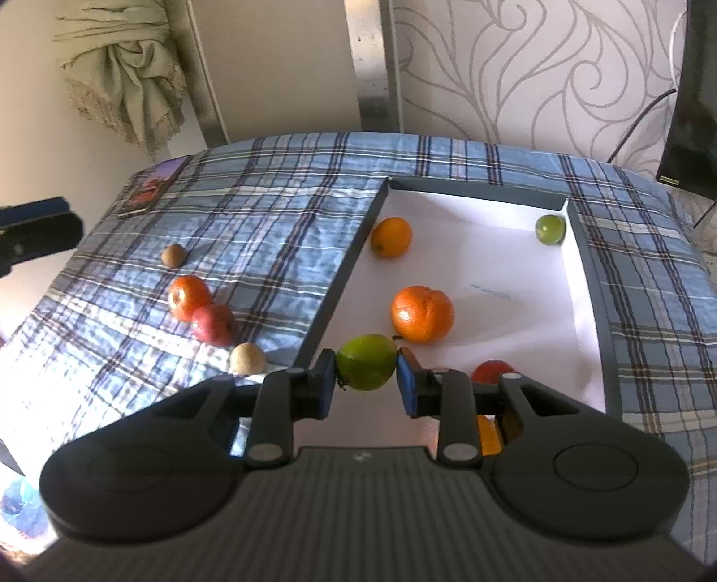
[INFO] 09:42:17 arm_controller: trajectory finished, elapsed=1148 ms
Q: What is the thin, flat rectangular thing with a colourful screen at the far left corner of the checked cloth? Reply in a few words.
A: A mobile phone
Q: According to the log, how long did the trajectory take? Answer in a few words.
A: 1148 ms
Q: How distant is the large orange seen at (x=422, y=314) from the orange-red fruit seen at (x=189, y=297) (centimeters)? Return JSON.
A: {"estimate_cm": 17.6}
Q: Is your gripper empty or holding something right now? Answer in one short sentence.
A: My gripper is holding a round green fruit.
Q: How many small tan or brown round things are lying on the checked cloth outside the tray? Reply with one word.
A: Two
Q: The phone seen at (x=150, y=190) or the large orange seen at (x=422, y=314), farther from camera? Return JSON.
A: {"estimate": "phone"}
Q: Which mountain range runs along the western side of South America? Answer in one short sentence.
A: The Andes run along the western side of South America.
